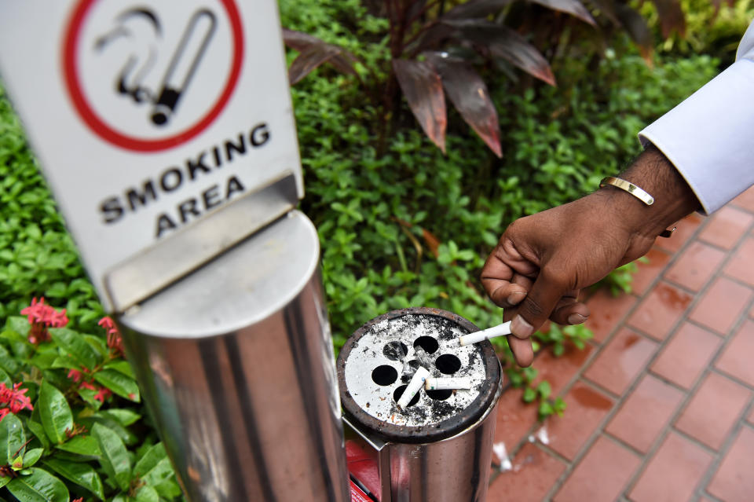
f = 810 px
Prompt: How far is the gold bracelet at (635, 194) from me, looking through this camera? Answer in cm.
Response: Maybe 66.7 cm.

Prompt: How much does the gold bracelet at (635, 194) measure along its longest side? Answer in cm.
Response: Around 7.1 cm, longest side.

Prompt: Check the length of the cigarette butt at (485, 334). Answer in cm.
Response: Looks like 4.0 cm.

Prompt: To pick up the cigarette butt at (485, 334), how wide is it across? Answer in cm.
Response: About 0.7 cm, judging by the image.

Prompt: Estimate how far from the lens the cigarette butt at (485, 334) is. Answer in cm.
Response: It's about 60.0 cm away.

